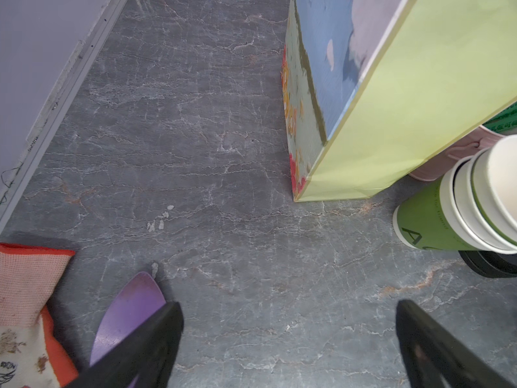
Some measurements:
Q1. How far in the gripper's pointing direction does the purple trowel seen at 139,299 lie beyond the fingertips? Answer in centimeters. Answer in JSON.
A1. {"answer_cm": 9.3}

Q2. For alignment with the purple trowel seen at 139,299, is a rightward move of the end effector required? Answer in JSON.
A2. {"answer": false}

